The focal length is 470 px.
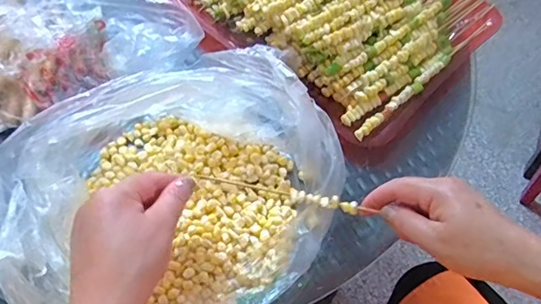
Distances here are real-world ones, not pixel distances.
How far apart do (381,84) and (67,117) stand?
311mm

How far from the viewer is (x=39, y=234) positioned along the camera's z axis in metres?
0.396

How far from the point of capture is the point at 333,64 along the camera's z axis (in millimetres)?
507

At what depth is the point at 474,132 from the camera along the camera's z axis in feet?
4.401

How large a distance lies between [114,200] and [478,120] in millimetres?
1272

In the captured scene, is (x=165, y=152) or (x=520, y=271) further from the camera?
(x=165, y=152)

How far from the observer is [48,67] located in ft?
1.785

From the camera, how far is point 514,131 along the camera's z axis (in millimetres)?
1339

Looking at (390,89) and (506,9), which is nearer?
(390,89)

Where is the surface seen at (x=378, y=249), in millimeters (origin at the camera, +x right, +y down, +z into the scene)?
(105, 95, 450)

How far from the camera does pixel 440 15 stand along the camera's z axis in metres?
0.541

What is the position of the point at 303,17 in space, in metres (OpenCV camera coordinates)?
(0.038, -0.148, 0.524)

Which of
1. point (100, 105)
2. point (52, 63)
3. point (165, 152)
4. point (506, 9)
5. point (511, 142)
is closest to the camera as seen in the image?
point (100, 105)

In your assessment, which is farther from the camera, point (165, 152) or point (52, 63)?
point (52, 63)

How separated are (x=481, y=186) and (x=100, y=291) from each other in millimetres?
1189

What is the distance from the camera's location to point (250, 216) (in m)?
0.444

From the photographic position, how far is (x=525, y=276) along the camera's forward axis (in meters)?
0.306

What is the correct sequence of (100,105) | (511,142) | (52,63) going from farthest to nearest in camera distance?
(511,142) → (52,63) → (100,105)

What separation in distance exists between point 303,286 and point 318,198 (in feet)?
0.292

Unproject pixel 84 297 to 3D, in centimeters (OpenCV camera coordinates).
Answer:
(-11.6, 9.2, 30.2)

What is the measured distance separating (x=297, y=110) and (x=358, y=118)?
91 millimetres

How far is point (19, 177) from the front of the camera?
420 mm

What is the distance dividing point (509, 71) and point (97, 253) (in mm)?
1499
